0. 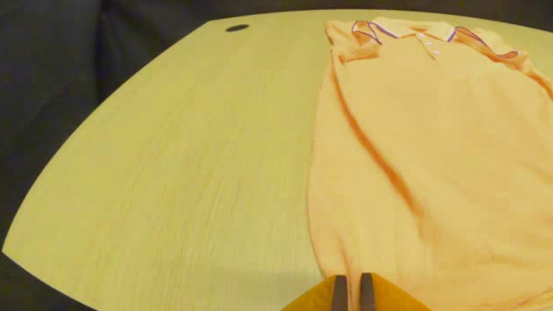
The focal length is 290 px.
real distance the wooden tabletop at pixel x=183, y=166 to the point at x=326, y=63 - 25.9 centimetres
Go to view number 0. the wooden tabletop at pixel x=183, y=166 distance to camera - 26.4 centimetres
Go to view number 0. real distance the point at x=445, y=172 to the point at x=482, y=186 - 3.3 centimetres
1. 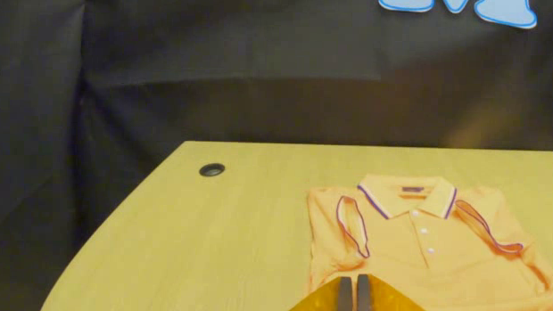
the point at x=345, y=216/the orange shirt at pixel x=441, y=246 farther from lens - the point at x=345, y=216
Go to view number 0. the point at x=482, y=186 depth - 17.3 centimetres
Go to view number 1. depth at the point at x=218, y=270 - 35.7 centimetres
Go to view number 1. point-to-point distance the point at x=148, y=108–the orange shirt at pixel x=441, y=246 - 83.1 centimetres
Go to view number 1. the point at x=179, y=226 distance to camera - 46.3 centimetres
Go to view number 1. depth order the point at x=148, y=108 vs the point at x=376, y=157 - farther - the point at x=148, y=108
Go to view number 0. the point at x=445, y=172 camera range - 19.2 centimetres
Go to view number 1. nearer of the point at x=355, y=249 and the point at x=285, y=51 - the point at x=355, y=249
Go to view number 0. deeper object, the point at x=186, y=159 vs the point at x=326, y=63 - the point at x=326, y=63
